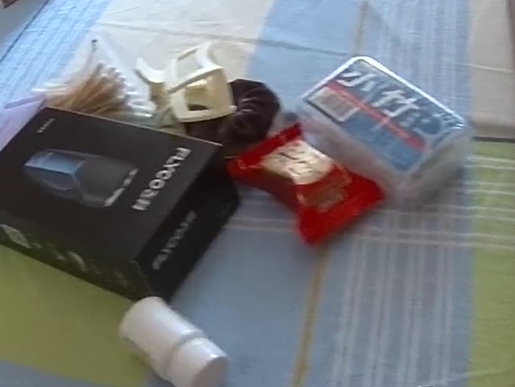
Vertical direction of the black shaver box @ 105,198 from the dark scrunchie in the frame: down
In this picture, the red snack packet is positioned, with respect to the black shaver box @ 105,198, to the right.
To place the black shaver box @ 105,198 at the dark scrunchie, the robot would have to move it horizontally to the right in the image.
If the white pill bottle were picked up and set down at the red snack packet, it would have traveled across the image to the right.
Vertical direction of the white pill bottle from the red snack packet in the frame: down
